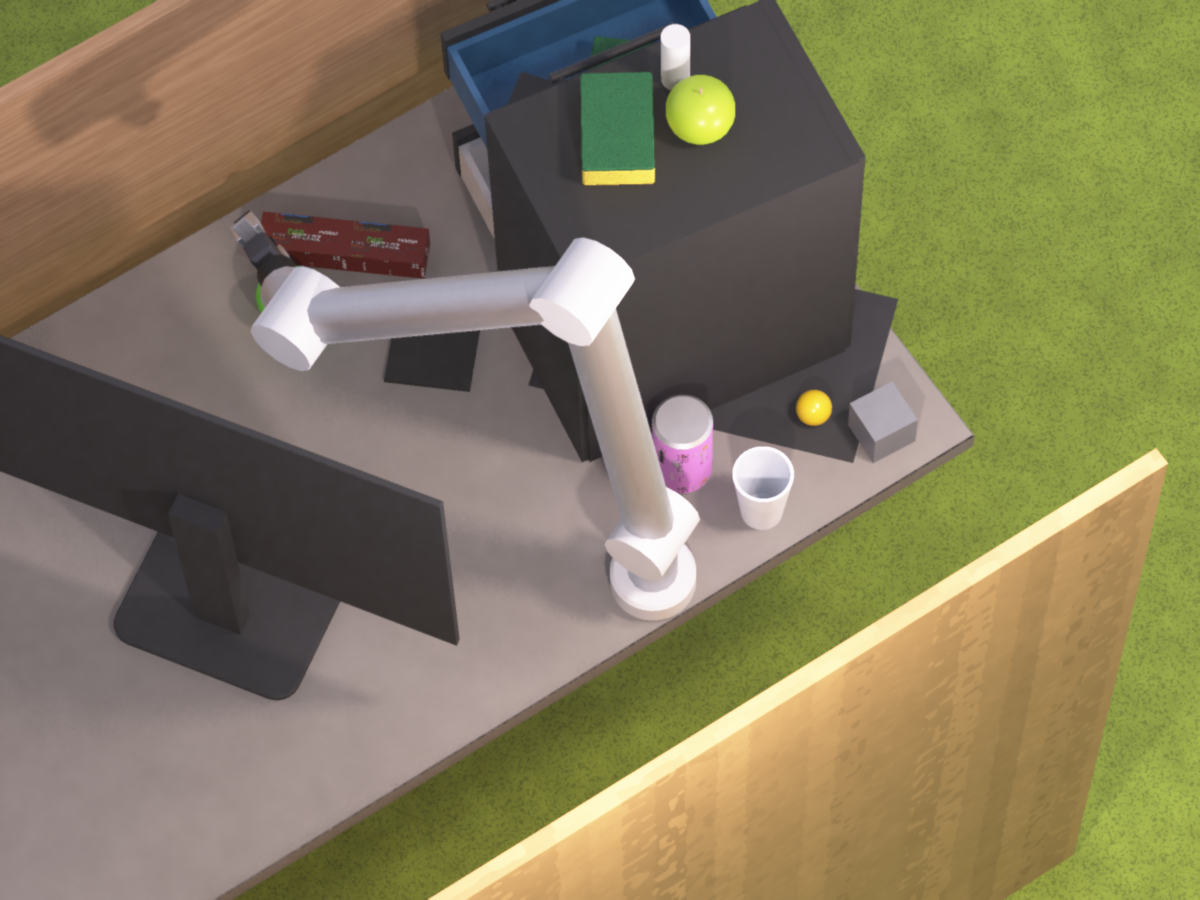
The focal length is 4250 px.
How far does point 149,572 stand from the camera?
466.4 cm

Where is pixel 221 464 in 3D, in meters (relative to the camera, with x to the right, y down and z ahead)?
(-0.382, 0.015, 4.291)

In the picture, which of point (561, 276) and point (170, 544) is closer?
point (561, 276)

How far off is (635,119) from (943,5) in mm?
1540

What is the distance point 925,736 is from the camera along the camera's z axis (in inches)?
178.34

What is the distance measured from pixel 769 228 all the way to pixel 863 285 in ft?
4.036

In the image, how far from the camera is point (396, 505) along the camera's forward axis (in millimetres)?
4198

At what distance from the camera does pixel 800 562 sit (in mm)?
5471

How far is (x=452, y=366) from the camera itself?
4.773 metres

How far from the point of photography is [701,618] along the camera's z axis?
5.439 meters

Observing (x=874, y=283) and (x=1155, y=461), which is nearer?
(x=1155, y=461)

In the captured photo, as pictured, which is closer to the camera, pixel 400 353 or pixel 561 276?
pixel 561 276

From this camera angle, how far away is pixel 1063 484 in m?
5.512

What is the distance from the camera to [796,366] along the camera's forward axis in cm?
475.2

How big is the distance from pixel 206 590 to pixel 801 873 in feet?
2.380

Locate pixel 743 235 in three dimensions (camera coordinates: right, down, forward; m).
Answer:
(0.149, -0.223, 4.412)

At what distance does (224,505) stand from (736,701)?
3.863ft

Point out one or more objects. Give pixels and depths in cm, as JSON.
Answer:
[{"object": "can", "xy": [683, 442], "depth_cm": 459.7}, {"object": "ball", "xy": [813, 407], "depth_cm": 470.5}]
